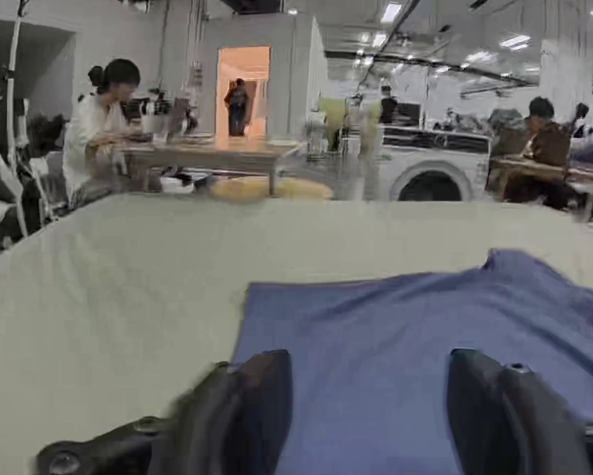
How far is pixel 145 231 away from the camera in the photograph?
776 millimetres

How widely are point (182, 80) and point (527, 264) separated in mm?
6232

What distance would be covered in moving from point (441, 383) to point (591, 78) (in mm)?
7799

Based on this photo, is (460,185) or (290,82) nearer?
(460,185)

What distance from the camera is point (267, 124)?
5.996 m

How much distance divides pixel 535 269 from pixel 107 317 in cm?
78.9

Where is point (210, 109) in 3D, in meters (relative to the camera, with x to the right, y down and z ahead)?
(-1.897, -2.592, 5.900)

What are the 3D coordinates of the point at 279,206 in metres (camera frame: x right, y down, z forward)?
(-0.061, -0.107, 1.053)

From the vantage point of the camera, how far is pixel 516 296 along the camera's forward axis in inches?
17.01

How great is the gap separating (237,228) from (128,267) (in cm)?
32.2

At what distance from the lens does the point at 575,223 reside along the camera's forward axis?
0.822 metres

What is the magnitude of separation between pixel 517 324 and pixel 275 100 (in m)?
6.213

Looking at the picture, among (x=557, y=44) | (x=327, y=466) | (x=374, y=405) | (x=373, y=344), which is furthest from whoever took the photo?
(x=557, y=44)

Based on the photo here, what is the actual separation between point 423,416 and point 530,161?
68.33 inches

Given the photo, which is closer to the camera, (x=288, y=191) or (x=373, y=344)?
(x=373, y=344)

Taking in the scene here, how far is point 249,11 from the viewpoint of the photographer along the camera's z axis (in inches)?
197.85

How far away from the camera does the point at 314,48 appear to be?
5.743 metres

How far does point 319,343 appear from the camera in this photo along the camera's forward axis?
39.3 cm

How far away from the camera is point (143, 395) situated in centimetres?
30.6

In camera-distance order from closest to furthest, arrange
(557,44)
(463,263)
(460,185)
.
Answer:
1. (463,263)
2. (460,185)
3. (557,44)

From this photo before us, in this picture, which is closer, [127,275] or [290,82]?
[127,275]

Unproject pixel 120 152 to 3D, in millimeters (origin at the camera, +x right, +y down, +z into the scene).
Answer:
(-845, -375, 1266)

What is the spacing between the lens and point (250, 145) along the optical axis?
1334 mm
